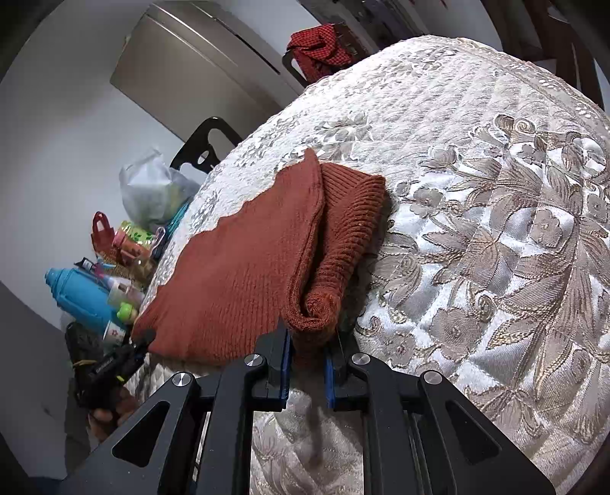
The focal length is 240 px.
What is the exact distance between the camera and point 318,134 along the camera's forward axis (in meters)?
0.294

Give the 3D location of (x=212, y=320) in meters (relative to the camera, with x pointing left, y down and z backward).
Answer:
(0.068, 0.050, -0.164)

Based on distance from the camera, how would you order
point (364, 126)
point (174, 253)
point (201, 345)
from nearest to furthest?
point (201, 345) → point (364, 126) → point (174, 253)

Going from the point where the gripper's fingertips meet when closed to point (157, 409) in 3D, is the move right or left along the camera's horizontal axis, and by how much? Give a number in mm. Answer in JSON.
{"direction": "left", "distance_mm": 46}

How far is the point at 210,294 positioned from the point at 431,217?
17.8 cm

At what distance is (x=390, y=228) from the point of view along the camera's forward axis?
5.29 inches

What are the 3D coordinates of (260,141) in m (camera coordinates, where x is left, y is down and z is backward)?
(0.108, -0.289, -0.535)

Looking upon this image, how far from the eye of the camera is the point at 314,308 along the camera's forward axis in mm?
96

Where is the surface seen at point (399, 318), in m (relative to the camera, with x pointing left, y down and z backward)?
(-0.046, 0.030, -0.103)

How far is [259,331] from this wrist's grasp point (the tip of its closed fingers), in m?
0.029

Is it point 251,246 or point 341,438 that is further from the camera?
point 251,246

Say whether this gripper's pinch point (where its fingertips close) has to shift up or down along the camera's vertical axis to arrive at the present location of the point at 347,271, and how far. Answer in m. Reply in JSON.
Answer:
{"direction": "up", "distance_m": 0.028}

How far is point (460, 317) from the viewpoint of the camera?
0.081m

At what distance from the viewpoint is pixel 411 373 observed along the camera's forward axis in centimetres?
8.4

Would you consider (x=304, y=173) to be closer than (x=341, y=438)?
No

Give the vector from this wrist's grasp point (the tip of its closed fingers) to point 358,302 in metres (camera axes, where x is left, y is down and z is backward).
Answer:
(-0.029, -0.011, 0.005)

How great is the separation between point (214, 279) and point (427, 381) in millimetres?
189

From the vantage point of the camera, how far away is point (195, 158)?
932mm

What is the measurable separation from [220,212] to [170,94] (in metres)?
1.185

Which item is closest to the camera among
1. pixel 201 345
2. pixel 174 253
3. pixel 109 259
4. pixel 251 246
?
pixel 201 345

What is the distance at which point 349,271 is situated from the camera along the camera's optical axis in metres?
0.120

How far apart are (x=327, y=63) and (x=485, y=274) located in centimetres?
122.5

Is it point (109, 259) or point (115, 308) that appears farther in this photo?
point (109, 259)

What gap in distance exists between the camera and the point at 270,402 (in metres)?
0.067

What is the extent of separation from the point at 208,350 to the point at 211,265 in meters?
0.107

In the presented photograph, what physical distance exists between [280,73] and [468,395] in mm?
1689

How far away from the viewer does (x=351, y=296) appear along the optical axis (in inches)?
5.10
